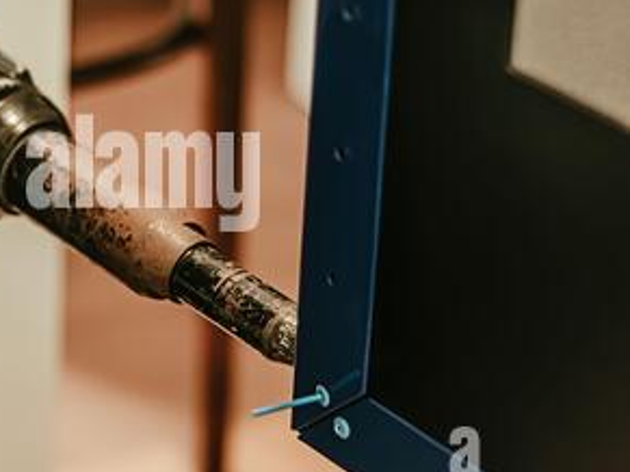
Q1. Give the true size of the metal shaft of tool at [146, 243] along its longest axis.
A1. 0.5 ft.

Q2. What depth would a depth sensor at the camera report for the chair leg at [224, 122]?
A2. I'd say 7.4 ft.

Q3. Am I right that the metal shaft of tool at [146, 243] is wider than 0.2 ft? (yes/no)
A3. No.

